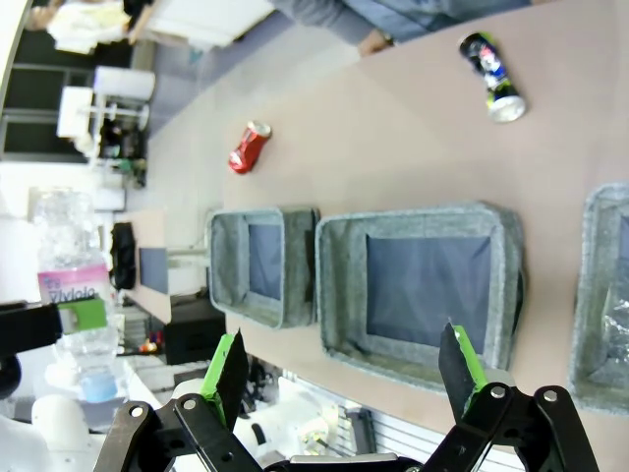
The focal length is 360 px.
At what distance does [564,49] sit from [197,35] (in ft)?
9.610

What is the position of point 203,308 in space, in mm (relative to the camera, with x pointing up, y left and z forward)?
(-395, 675, 2166)

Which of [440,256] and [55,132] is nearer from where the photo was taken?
[440,256]

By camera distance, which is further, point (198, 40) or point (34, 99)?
point (34, 99)

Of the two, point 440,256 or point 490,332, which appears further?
point 440,256

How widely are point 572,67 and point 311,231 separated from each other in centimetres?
49.9

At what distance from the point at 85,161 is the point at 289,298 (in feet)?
20.797

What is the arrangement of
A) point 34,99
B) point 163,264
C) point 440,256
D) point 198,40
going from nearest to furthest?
point 440,256, point 163,264, point 198,40, point 34,99

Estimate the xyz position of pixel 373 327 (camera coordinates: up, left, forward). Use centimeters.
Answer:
(-13.3, -9.9, 56.3)

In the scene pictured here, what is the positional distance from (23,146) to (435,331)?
22.050 feet

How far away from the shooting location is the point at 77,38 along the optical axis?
2.376 metres

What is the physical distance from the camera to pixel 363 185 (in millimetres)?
581

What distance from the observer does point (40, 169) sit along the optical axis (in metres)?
4.786

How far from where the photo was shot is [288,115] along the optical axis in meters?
0.730

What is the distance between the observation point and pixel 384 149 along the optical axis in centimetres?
54.3

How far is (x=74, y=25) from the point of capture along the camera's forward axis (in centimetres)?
212.5

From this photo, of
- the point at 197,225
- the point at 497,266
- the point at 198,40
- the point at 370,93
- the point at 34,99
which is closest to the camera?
the point at 497,266

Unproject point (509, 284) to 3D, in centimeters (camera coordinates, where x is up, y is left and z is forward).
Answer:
(-4.3, -21.5, 35.2)

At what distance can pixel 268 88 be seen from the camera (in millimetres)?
2440

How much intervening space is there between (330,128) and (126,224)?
205.1 centimetres

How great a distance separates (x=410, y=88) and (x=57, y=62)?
6923 mm

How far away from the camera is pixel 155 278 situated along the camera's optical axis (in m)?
1.851

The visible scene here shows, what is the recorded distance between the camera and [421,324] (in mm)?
498
